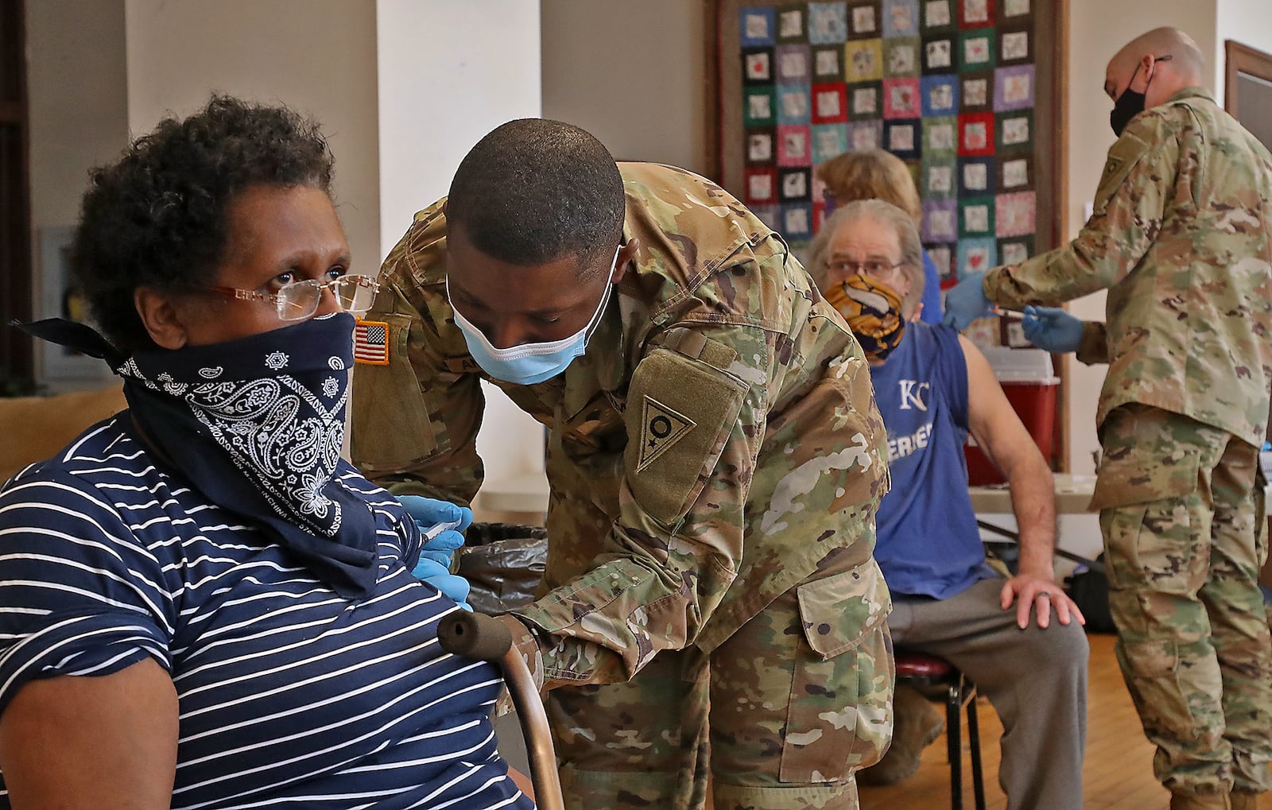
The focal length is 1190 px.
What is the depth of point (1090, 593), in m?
4.555
